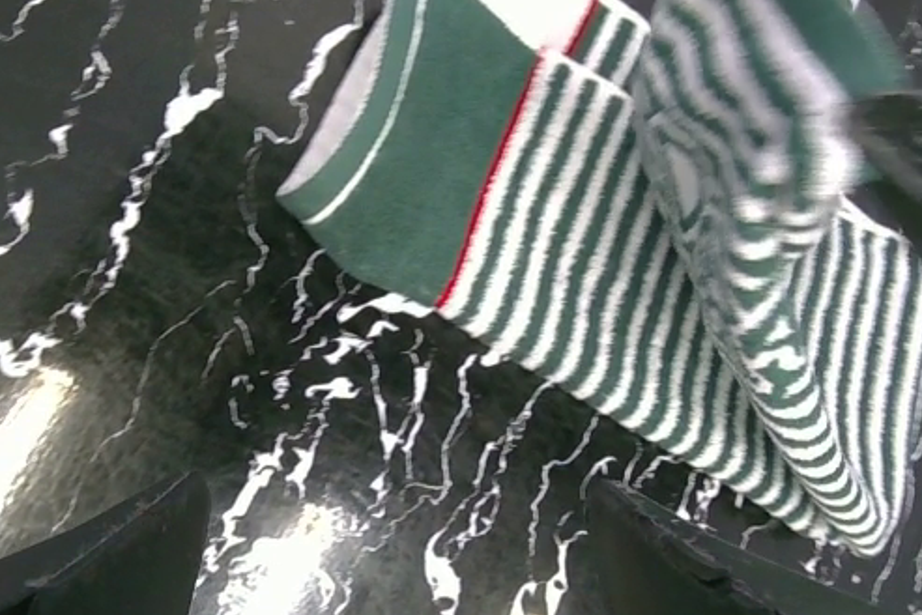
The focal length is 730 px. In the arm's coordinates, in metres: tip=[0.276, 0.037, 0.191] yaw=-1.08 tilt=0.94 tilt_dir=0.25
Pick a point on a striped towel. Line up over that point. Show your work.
Striped towel: at (485, 152)
Where the gripper would land: (267, 463)
Offset right in the image ≈ 0.099 m
Offset up in the image ≈ 0.151 m
Image right, in the arm's axes = (cos(yaw), sin(yaw)) = (cos(-1.08), sin(-1.08)) = (0.471, -0.882)
Image up, in the arm's axes = (-sin(yaw), cos(yaw)) = (0.882, 0.471)
Move = offset right × image right + offset up × image up = 0.099 × (0.471, -0.882) + 0.151 × (0.882, 0.471) = (0.180, -0.016) m
New position = tip + move = (0.276, 0.037) + (0.180, -0.016) = (0.456, 0.021) m
Length of the move = √(0.180² + (-0.016)²) = 0.181 m
Lined up to begin with (within 0.02 m)? 0.181 ≥ 0.02, so no
